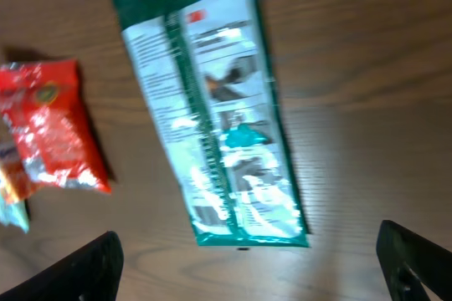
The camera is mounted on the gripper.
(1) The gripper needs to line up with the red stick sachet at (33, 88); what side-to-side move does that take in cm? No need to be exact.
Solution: 23 left
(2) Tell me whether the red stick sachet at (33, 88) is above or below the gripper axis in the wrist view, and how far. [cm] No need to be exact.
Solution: 1 up
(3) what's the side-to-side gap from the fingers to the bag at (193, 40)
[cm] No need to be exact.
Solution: 4 left
